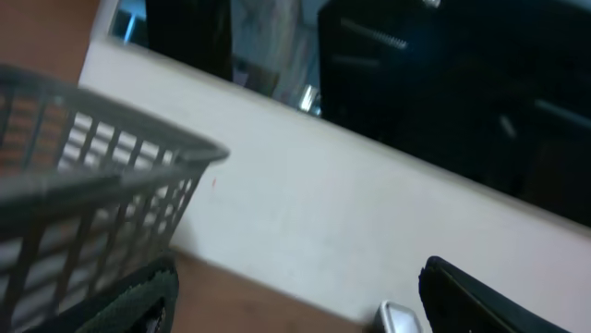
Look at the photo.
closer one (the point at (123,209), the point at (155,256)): the point at (123,209)
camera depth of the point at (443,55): 58.7 centimetres
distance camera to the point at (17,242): 14.0 centimetres
